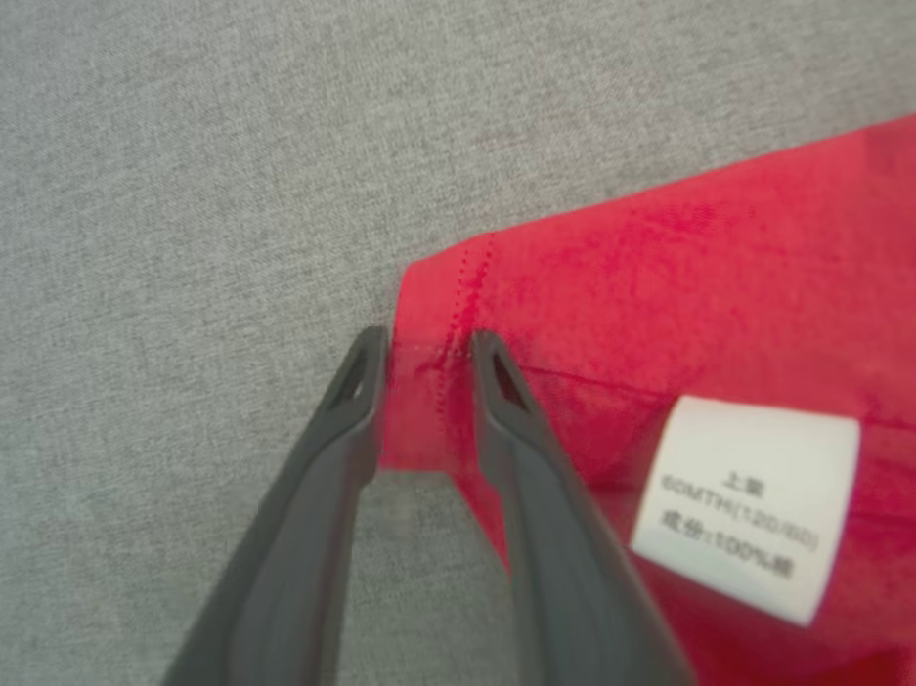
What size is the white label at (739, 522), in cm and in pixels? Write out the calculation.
Actual size ≈ 3.0 cm
Endpoints: (720, 591), (773, 407)
Size in the image = √((773 − 720)² + (591 − 407)²) = 191 px
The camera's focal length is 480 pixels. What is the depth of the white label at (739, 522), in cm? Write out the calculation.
Distance = focal length × actual size ÷ size in the image = 480 × 3.0 ÷ 191 = 7.5 cm
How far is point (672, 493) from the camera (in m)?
0.072
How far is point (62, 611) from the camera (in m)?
0.128
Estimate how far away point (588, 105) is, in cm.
11.4
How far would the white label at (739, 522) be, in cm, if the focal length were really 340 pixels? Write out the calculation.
Distance = focal length × actual size ÷ size in the image = 340 × 3.0 ÷ 191 = 5.3 cm
